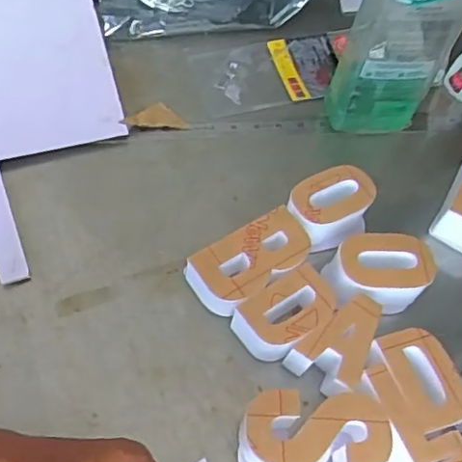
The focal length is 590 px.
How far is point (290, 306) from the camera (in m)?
0.508
